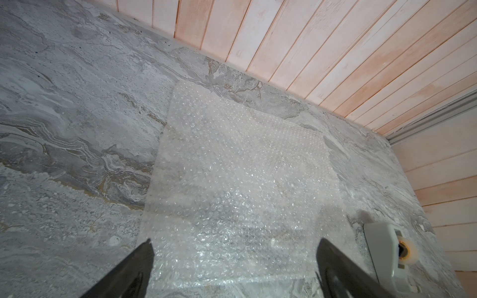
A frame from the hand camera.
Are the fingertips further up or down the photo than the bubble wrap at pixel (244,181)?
down
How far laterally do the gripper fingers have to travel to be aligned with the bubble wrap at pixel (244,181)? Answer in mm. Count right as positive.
16
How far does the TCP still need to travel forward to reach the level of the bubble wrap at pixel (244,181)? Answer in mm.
171
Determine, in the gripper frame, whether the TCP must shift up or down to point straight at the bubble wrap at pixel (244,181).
down
